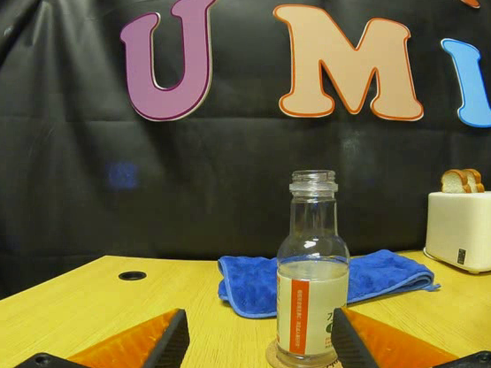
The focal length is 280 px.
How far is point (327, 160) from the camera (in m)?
0.561
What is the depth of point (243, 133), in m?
0.554
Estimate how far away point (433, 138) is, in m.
0.551
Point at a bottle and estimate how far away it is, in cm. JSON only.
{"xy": [314, 257], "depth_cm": 19.1}
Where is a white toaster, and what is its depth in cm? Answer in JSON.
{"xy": [471, 218], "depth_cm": 39.6}
